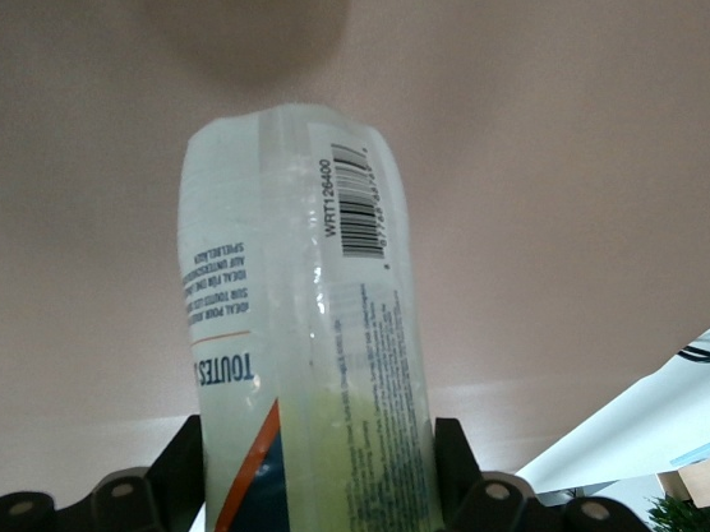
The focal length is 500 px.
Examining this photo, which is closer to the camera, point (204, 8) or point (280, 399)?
point (280, 399)

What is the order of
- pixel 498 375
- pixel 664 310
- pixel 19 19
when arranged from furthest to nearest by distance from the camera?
pixel 498 375 > pixel 664 310 > pixel 19 19

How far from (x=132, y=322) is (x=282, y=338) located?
23.1cm

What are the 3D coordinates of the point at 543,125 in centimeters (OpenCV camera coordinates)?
(9.2, -6.9, 24.2)

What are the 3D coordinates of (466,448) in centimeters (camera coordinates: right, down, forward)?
(3.1, 5.0, 13.5)

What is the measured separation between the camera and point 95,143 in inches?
8.20

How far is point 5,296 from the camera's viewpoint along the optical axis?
277 mm

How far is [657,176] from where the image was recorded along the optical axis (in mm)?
288

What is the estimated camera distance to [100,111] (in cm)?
19.7

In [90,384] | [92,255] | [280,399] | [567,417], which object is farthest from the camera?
[567,417]

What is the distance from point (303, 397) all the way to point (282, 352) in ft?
0.040

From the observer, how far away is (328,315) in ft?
0.412

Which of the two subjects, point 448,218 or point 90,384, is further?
point 90,384

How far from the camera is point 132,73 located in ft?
0.613

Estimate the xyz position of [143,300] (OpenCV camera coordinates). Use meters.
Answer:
(-0.129, 0.021, 0.301)

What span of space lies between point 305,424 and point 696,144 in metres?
0.272

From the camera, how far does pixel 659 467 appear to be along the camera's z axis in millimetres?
1208

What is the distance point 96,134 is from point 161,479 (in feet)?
0.493

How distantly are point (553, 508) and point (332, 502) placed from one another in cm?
5.2

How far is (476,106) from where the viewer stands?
0.226 metres

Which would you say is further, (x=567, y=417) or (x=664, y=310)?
(x=567, y=417)

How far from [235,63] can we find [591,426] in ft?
2.537

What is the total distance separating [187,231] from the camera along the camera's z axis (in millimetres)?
137
